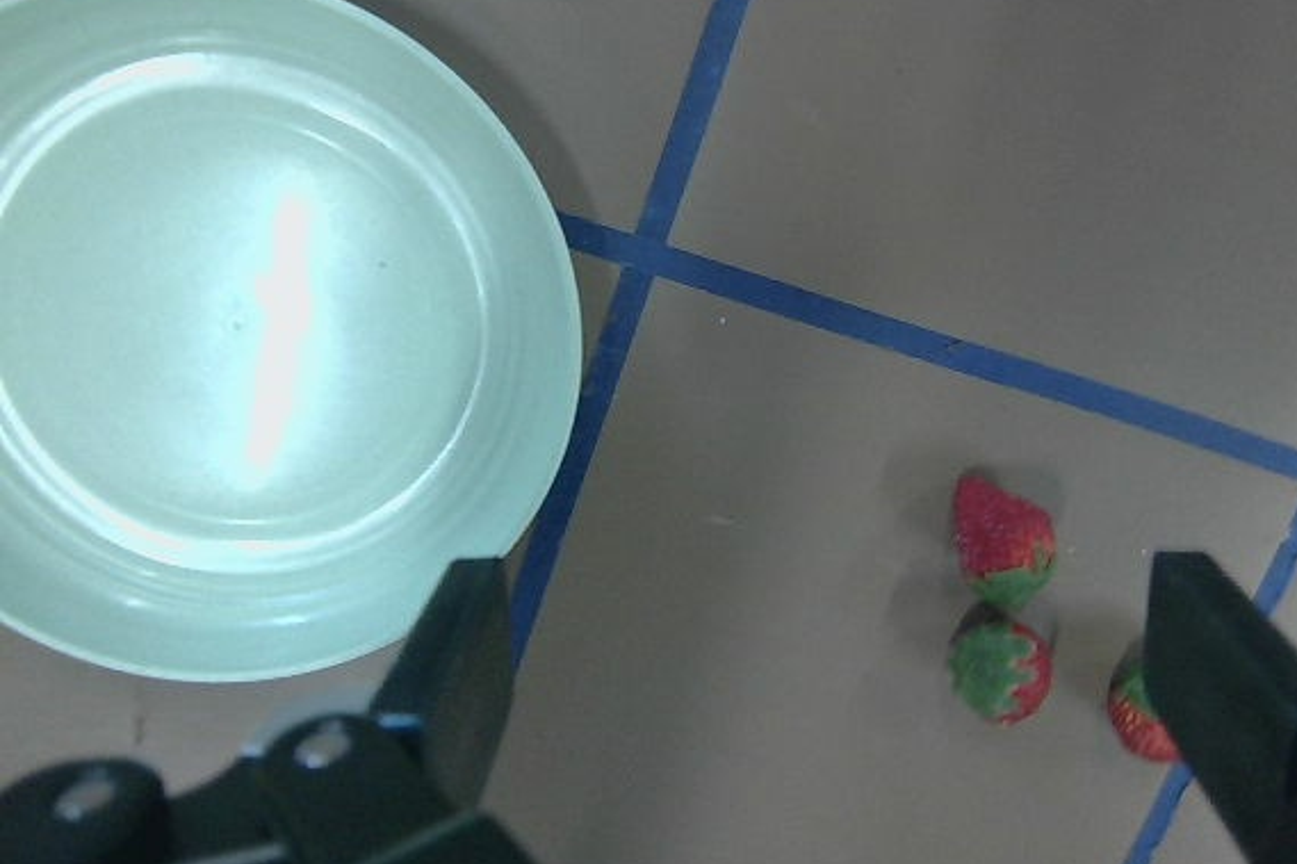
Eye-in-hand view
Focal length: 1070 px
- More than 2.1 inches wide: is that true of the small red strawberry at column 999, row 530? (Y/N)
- N
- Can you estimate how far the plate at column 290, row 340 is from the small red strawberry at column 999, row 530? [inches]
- Roughly 8 inches
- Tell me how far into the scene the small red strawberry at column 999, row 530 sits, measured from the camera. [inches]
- Roughly 13 inches
